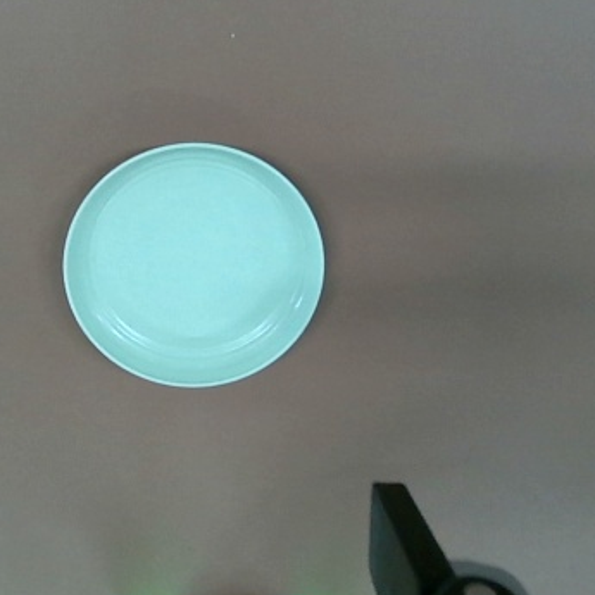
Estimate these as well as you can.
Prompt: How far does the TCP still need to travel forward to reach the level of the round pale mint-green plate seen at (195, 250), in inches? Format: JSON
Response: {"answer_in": 14.4}

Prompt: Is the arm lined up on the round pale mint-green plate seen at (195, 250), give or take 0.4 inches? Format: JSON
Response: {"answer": false}

